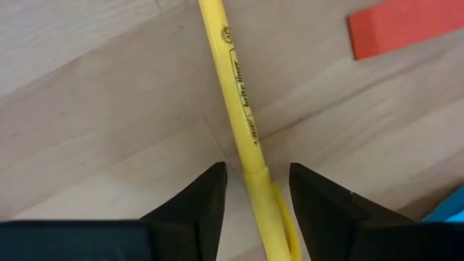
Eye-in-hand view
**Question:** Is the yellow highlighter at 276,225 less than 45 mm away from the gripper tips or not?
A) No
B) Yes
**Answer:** B

